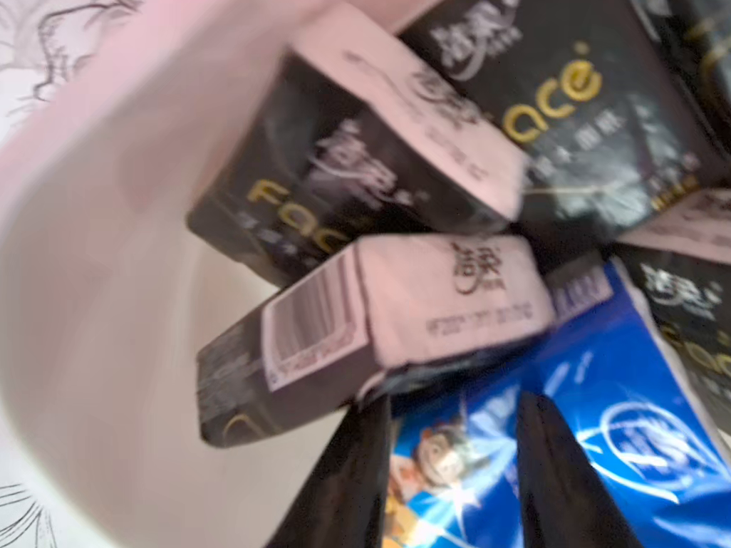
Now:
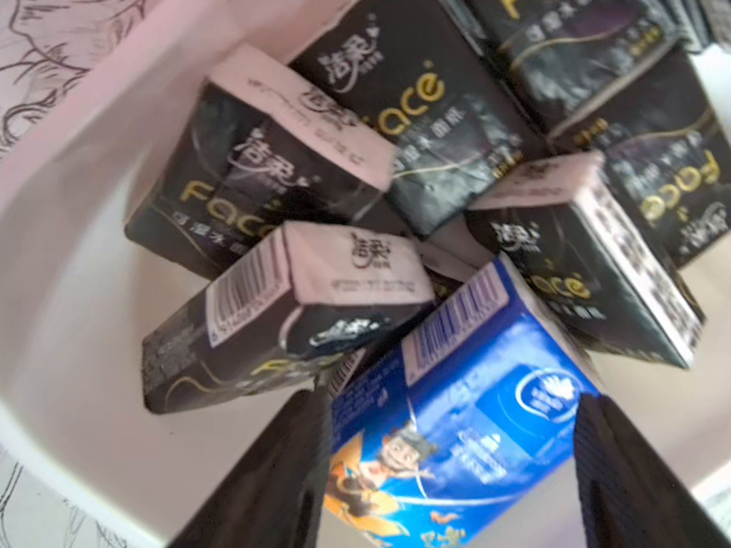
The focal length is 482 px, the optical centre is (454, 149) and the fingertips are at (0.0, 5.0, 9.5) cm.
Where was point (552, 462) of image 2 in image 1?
out of view
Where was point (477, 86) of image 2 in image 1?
[647, 84]
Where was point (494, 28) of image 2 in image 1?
[689, 2]
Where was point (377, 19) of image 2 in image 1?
out of view
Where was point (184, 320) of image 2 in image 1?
[239, 344]
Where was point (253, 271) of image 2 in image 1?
[317, 301]
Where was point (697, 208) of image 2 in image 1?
out of view
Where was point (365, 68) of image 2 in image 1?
[495, 49]
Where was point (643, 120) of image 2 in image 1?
out of view
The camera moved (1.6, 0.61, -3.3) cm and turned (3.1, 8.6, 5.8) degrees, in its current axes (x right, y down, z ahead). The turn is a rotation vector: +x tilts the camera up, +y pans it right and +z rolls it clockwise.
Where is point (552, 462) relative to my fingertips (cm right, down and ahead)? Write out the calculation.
Match in image 1: out of view, so can't triangulate
Depth ~ 13.0 cm
Right of the camera ~ 2.7 cm
Down from the camera ~ 8.0 cm
From the fingertips = (right, down, depth) - fingertips = (2.7, 8.0, 13.0) - (0.0, 5.0, 9.5) = (2.7, 3.0, 3.5) cm
Is that point where the fingertips would close? no
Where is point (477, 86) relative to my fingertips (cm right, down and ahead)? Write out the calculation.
Match in image 1: (647, 84)
Lens distortion: small
With the camera's turn undone = (647, 84) rotated by (-3.1, -8.6, -5.8) degrees = (561, 98)
Parallax in x = 561 - 477 = 84 px
Pixels from centre = 561 - 454 = 107 px
Depth = (focal length * move right - pixels from centre * move ahead) / parallax = (482 * 1.6 - 107 * (-3.3)) / 84 = (771.2 - (-353.1)) / 84 = 1124.3 / 84 = 13.4 cm
Right of the camera = (x - centre x) * depth / focal length = (477 - 454) * 13.4 / 482 = 0.6 cm
Down from the camera = (y - centre y) * depth / focal length = (86 - 149) * 13.4 / 482 = -1.8 cm
From the fingertips = (right, down, depth) - fingertips = (0.6, -1.8, 13.4) - (0.0, 5.0, 9.5) = (0.6, -6.8, 3.9) cm
Is that point where the fingertips would close? no
